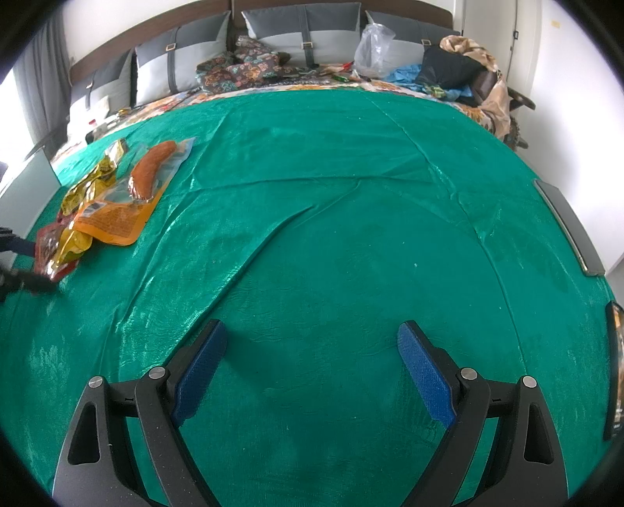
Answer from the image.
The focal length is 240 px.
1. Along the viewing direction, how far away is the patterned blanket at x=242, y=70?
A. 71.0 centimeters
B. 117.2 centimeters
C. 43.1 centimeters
A. 71.0 centimeters
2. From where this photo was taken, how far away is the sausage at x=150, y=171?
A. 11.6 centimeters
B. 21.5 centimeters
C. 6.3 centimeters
B. 21.5 centimeters
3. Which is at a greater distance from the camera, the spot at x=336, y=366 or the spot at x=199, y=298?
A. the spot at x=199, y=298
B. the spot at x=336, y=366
A. the spot at x=199, y=298
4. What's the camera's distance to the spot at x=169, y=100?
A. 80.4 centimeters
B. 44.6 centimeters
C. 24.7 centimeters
A. 80.4 centimeters
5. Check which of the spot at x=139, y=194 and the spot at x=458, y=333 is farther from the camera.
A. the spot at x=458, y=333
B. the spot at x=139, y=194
B. the spot at x=139, y=194
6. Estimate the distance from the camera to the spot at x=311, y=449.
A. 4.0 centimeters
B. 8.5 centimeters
B. 8.5 centimeters
